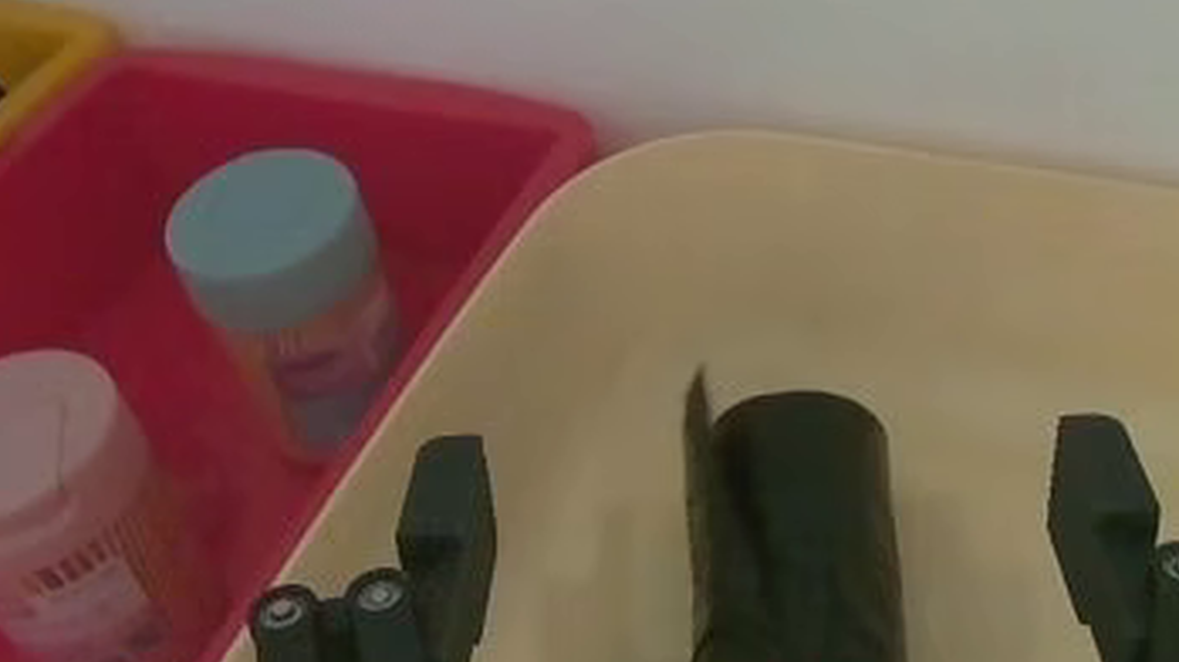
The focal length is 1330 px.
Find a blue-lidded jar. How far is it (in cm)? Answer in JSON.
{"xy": [275, 234], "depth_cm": 33.4}
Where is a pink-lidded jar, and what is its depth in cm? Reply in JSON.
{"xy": [25, 474], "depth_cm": 28.2}
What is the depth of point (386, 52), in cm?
43.2
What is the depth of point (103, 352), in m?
0.422
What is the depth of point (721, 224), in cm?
36.7
